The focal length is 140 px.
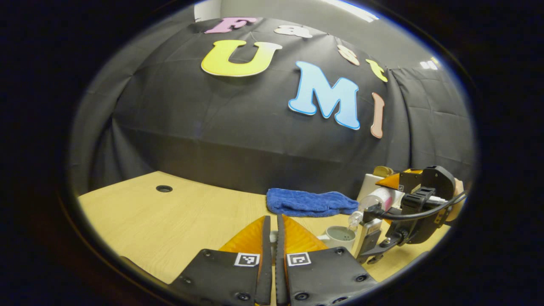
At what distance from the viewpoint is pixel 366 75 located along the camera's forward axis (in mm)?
569

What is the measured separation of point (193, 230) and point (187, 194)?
0.627ft

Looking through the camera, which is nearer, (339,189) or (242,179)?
(242,179)

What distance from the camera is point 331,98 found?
21.13 inches

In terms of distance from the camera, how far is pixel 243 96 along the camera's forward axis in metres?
0.47

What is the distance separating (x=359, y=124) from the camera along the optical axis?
0.57 m

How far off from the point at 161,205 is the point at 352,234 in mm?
424

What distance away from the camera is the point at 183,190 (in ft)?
1.20

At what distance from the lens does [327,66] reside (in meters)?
0.53

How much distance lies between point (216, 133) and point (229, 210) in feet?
1.00

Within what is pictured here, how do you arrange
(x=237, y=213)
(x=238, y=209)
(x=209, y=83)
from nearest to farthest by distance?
(x=237, y=213) < (x=238, y=209) < (x=209, y=83)

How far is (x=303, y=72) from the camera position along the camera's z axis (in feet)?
1.68

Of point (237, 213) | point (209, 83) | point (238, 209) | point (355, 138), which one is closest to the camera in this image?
point (237, 213)

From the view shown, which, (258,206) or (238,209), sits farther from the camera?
(258,206)

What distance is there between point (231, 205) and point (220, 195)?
0.08 metres

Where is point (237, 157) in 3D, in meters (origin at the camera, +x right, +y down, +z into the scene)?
(-0.126, 0.003, 0.495)

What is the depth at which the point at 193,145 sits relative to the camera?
453 millimetres

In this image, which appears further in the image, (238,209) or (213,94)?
(213,94)

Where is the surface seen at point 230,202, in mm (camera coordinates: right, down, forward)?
(-129, 162, 392)

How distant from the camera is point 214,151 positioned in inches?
18.68

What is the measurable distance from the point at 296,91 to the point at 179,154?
0.57 meters

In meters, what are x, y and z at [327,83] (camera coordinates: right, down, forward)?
(0.272, -0.402, 0.532)

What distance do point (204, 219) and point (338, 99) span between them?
0.73 m
